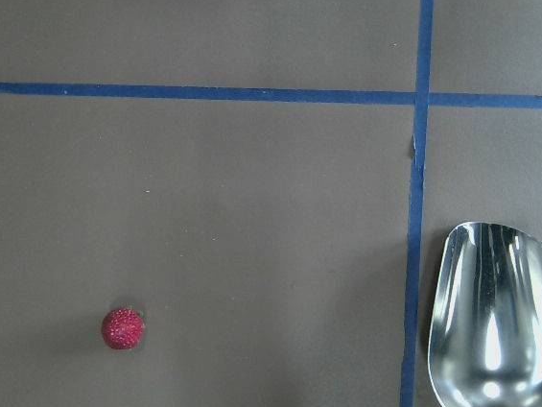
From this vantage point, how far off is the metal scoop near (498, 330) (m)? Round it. Roughly 0.33 m.
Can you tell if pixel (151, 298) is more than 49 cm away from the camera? No
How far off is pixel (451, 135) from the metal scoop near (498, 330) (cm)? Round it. Estimated: 15 cm.
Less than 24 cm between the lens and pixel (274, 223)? No
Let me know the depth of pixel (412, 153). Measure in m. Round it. The depth is 0.34 m.
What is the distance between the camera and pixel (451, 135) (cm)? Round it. 34 cm from the camera.
